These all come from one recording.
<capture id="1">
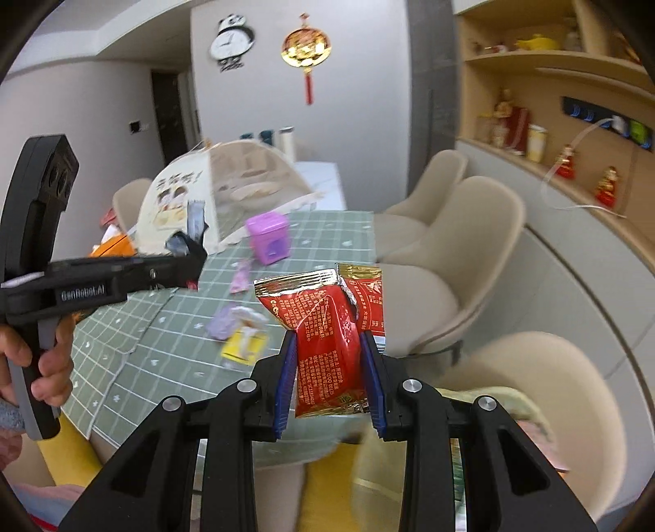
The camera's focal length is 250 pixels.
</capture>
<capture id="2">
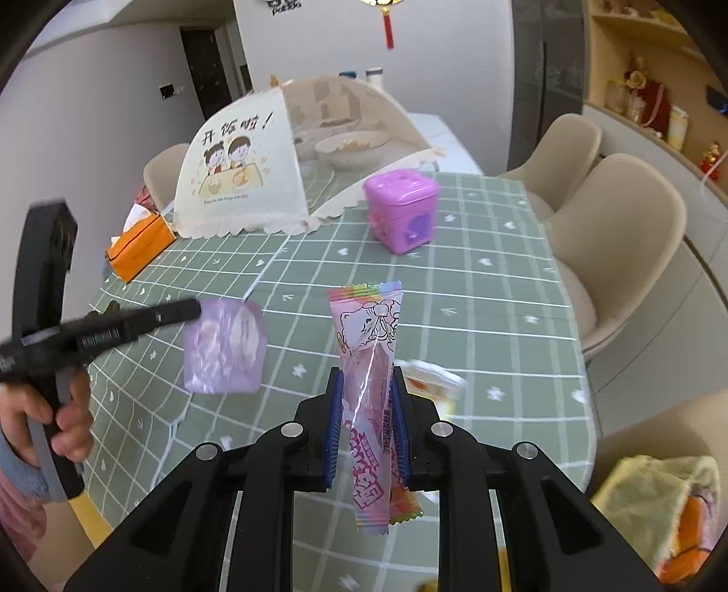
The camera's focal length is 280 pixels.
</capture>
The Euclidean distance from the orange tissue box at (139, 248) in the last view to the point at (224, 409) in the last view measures 17 inches.
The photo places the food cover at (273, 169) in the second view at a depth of 17 inches.
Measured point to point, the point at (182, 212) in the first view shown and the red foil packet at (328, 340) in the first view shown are 27 inches apart.
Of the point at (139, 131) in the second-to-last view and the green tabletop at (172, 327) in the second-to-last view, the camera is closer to the green tabletop at (172, 327) in the second-to-last view.
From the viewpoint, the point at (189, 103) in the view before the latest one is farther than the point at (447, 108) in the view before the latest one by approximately 79 inches.
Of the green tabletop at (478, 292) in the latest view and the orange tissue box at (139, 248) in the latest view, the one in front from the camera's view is the green tabletop.
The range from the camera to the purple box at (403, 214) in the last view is 13 inches.
